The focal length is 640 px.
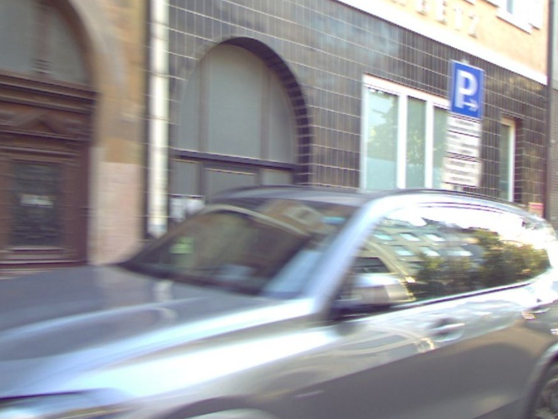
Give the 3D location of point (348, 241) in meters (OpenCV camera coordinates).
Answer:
(0.32, 0.15, 3.04)

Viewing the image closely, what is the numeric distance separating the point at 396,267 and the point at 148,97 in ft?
15.3

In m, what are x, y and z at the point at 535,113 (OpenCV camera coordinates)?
(5.15, -1.84, 13.44)

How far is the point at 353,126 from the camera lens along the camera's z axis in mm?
9376

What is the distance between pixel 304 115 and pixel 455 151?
2.15 m

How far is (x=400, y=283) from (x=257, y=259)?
1.76m

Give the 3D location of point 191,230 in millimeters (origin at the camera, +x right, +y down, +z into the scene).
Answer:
(-551, 130, 4013)

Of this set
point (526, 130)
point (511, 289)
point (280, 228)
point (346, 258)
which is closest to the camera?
point (346, 258)

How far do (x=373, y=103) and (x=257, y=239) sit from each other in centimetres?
576

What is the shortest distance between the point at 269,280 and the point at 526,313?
1817mm

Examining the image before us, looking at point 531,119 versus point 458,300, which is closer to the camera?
point 458,300

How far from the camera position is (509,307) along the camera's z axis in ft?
12.4

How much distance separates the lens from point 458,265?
11.9 ft

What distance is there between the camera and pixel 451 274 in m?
3.49

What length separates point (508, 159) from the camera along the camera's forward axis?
13.5m

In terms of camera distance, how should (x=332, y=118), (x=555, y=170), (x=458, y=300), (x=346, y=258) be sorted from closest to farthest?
(x=346, y=258), (x=458, y=300), (x=332, y=118), (x=555, y=170)

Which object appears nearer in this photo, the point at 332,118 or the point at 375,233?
the point at 375,233

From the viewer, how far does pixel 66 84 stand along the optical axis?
20.9 ft

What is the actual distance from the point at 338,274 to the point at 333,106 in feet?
20.8

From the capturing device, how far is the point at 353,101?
936cm

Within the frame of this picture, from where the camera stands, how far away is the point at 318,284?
112 inches

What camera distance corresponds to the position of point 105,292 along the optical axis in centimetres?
271

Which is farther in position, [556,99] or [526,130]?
[556,99]
